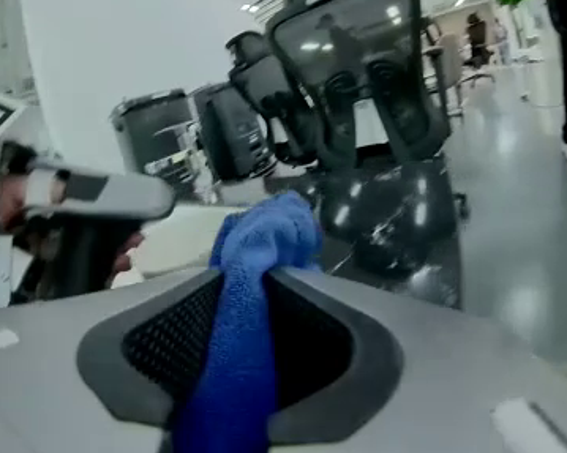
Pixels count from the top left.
In this image, the depth of the spot at column 251, row 104 is roughly 1.353 m.
The depth at the spot at column 183, row 205 is 0.540 m.
The camera is separated from the spot at column 419, row 226 by 0.227 m.
Comparing how far the spot at column 49, row 231 and the spot at column 389, row 280 are from the camera, the nearer is the spot at column 49, row 231.
The direct distance between the spot at column 389, row 280 and the spot at column 49, row 231 works out to 0.254 m.
Of the two, the spot at column 236, row 152 and the spot at column 375, row 250, the one nearest the camera is the spot at column 375, row 250.
